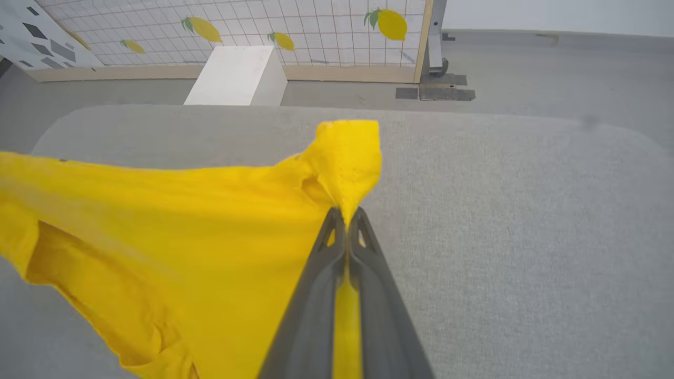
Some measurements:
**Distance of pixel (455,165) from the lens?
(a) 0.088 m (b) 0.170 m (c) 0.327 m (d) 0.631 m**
(c) 0.327 m

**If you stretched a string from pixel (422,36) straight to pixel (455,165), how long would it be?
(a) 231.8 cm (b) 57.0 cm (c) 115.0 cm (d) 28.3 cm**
(b) 57.0 cm

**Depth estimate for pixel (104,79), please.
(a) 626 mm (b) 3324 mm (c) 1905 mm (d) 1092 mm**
(d) 1092 mm

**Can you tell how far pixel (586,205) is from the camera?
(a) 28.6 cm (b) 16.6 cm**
(a) 28.6 cm

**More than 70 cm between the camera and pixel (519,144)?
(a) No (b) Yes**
(a) No

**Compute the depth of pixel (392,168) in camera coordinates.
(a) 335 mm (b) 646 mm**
(a) 335 mm

